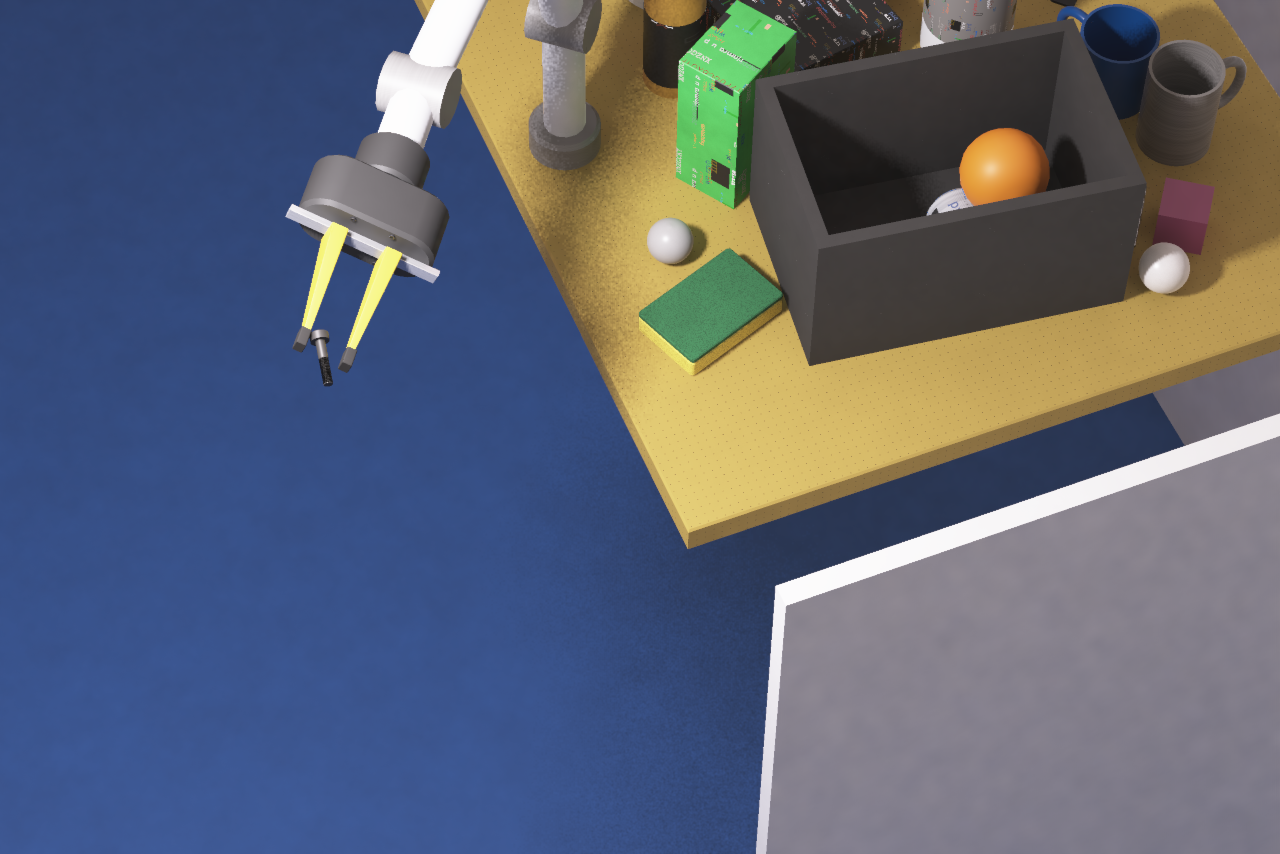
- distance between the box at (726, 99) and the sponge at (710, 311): 0.19 m
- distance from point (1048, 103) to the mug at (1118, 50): 0.15 m
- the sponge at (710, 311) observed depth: 3.17 m
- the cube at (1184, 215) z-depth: 3.21 m
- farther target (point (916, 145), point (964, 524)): point (916, 145)
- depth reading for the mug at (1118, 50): 3.36 m
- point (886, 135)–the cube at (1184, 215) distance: 0.28 m
